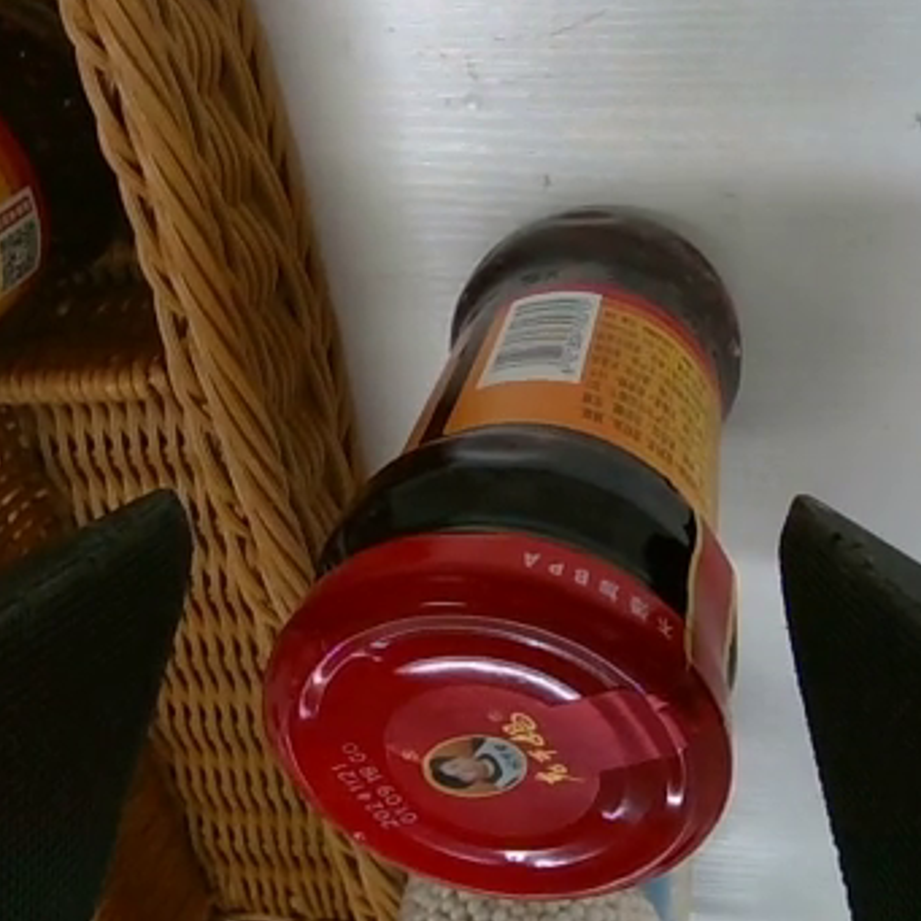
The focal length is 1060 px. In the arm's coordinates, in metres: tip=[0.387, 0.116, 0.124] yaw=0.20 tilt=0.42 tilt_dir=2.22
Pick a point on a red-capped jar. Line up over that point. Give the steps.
Red-capped jar: at (501, 676)
Going straight down, the gripper lands at: (482, 514)
Offset right in the picture: about 0.007 m
Offset up in the picture: about -0.010 m
Picture right, in the arm's axes = (cos(yaw), sin(yaw)) = (cos(0.20), sin(0.20)) = (0.980, 0.199)
Picture up, in the arm's axes = (-sin(yaw), cos(yaw)) = (-0.199, 0.980)
Move = offset right * picture right + offset up * picture up = 0.007 * (0.980, 0.199) + (-0.010) * (-0.199, 0.980) = (0.009, -0.008) m
Target = tip + move = (0.387, 0.116) + (0.009, -0.008) = (0.396, 0.108) m
Length of the move = sqrt(0.009^2 + (-0.008)^2) = 0.012 m
Lined up before the move (within 0.02 m)? 0.012 < 0.02, so yes
